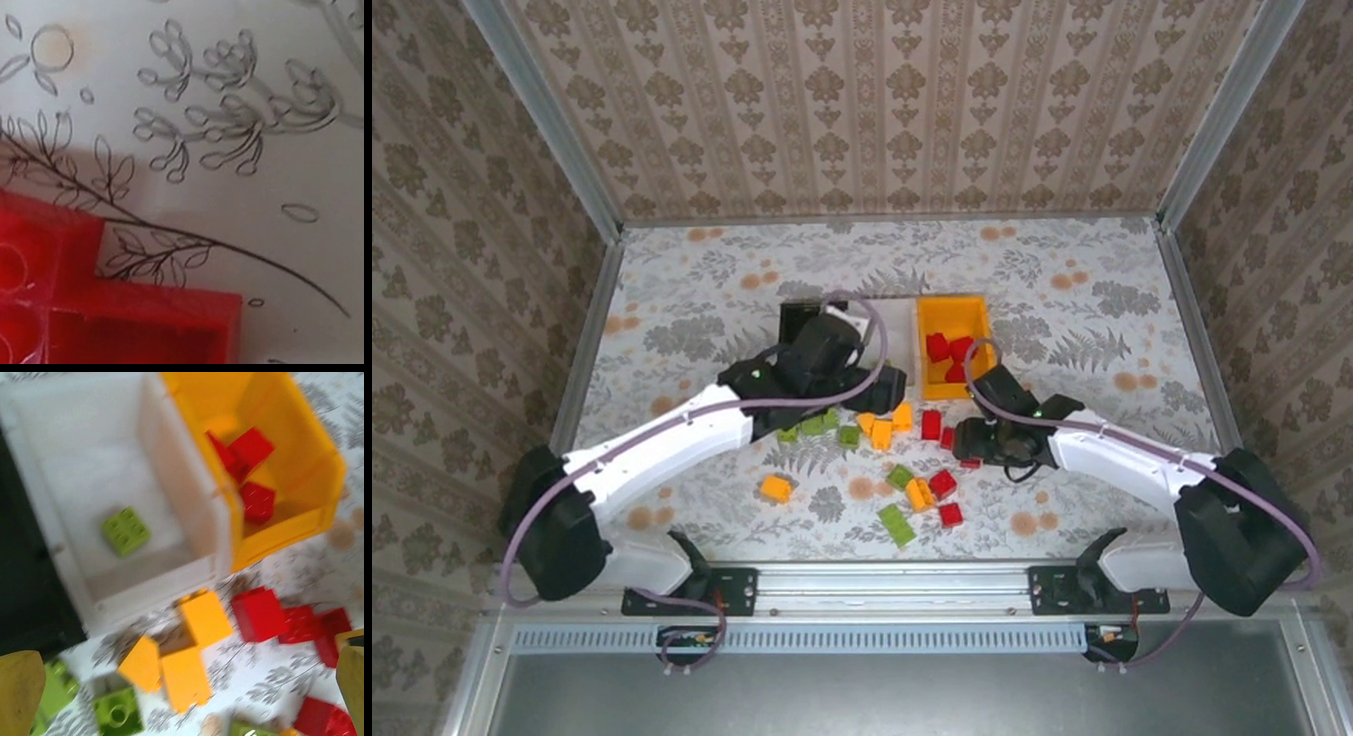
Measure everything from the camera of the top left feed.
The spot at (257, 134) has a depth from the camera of 11 centimetres.
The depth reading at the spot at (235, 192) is 11 centimetres.
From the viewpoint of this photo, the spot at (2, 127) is 12 centimetres away.
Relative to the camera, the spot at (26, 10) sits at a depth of 12 centimetres.
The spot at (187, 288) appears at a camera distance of 12 centimetres.
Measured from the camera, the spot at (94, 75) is 12 centimetres away.
